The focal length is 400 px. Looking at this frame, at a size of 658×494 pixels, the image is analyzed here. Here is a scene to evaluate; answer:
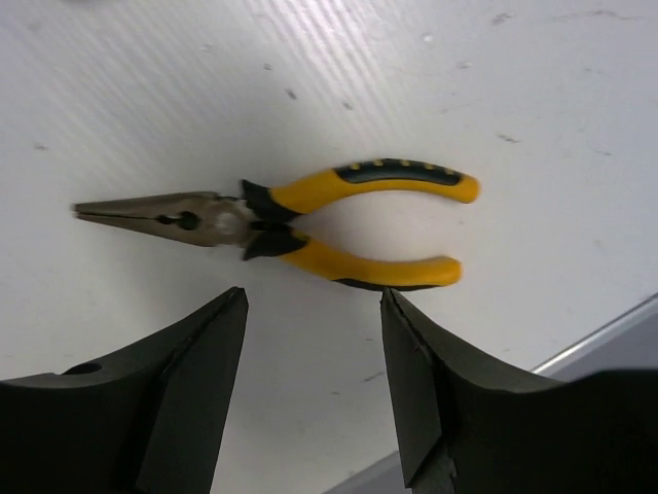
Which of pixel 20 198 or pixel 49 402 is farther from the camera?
pixel 20 198

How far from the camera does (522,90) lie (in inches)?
6.39

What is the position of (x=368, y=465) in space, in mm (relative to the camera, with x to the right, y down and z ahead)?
(24, 128, 241)

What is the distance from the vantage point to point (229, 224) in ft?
0.53

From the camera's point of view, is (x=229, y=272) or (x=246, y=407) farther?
(x=246, y=407)

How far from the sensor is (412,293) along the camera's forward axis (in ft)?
0.64

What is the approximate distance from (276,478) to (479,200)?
19.3cm

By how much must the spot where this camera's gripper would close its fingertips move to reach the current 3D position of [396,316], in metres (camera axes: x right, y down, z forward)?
(0.026, 0.002, -0.032)

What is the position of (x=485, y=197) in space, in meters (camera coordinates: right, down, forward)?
(0.070, -0.025, 0.179)

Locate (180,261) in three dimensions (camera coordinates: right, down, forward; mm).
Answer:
(-65, 4, 176)

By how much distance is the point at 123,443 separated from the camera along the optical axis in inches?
2.47

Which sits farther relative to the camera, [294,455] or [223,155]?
[294,455]

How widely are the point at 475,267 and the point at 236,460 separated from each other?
169 mm

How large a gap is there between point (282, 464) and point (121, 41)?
0.22 meters

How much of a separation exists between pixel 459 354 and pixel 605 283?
16.4cm

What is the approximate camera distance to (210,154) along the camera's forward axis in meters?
0.16

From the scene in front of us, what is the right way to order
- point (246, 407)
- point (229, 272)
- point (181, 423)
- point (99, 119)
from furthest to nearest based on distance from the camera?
point (246, 407), point (229, 272), point (99, 119), point (181, 423)

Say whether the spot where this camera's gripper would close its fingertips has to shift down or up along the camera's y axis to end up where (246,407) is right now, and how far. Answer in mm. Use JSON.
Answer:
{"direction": "down", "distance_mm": 65}

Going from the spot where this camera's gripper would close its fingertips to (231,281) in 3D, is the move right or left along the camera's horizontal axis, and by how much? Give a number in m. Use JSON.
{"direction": "left", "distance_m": 0.038}

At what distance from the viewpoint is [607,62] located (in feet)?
0.53

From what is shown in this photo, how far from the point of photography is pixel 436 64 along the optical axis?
155 millimetres

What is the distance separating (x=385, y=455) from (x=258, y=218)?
6.58 inches

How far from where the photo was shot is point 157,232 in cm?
16.1

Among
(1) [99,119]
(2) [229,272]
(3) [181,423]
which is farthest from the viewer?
(2) [229,272]

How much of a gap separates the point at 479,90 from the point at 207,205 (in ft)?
0.39

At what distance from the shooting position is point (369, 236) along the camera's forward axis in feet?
0.59

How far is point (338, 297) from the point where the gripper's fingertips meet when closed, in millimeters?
44
